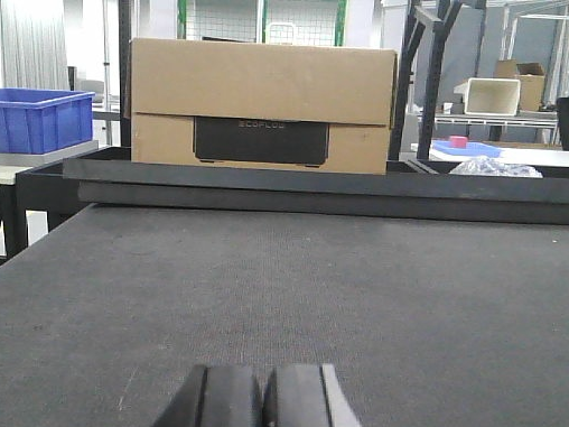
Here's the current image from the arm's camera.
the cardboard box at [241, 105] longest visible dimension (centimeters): 44.6
